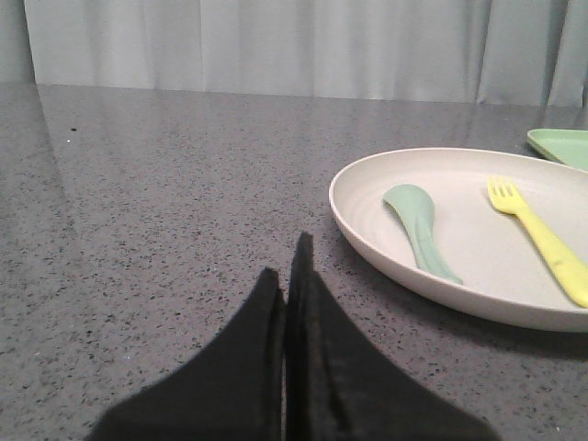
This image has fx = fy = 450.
### Give me the direct distance from the tray at (560,145) to the teal spoon at (418,225).
(A) 48.4 cm
(B) 31.1 cm
(B)

### Along the viewing direction, how far away is the fork at (542,240)?
(A) 16.9 cm
(B) 30.0 cm
(B)

### What is the distance between the camera and the tray at (560,145)?
(A) 25.1 cm
(B) 51.2 cm
(B)

### Measure the straight-line distance from the fork at (542,240) to the plate at (367,231).
(A) 17.3 cm
(B) 11.4 cm
(B)

### Looking at this photo, what's the depth of the plate at (367,231)?
(A) 9.0 cm
(B) 58.3 cm
(C) 16.8 cm
(D) 31.3 cm
(D)

